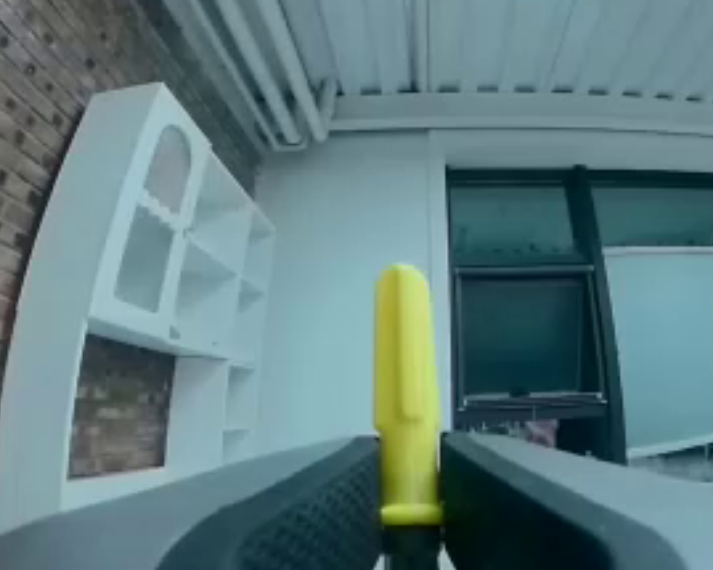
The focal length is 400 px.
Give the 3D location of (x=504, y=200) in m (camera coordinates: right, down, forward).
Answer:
(0.958, -0.549, 2.432)

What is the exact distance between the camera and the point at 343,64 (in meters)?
2.029

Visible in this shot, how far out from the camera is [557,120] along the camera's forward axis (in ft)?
6.582

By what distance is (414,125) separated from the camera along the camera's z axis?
2.158 meters

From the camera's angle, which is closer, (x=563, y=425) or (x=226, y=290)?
(x=226, y=290)

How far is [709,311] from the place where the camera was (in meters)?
1.946

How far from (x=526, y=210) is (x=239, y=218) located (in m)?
1.778

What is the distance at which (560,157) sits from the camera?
2.229 metres

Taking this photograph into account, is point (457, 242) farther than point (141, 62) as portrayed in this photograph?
Yes

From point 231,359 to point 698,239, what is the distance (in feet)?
9.467

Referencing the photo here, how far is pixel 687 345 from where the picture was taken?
6.305ft

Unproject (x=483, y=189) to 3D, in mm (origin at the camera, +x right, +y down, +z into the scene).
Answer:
(827, -625, 2473)

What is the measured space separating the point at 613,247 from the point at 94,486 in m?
2.717

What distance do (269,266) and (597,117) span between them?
79.80 inches

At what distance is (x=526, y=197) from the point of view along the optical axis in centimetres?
241.8

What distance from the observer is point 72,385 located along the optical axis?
75.3cm

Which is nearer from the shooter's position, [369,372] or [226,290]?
[226,290]

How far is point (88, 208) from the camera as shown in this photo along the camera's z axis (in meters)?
0.869

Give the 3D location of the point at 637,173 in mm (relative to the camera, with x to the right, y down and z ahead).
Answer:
(1908, -746, 2260)

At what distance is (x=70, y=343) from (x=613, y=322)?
2.366 metres

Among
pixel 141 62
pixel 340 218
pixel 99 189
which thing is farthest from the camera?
pixel 340 218

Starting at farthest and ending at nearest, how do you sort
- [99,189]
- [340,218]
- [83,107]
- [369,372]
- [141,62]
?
[340,218] → [369,372] → [141,62] → [83,107] → [99,189]

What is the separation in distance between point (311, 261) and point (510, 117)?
1.385 meters
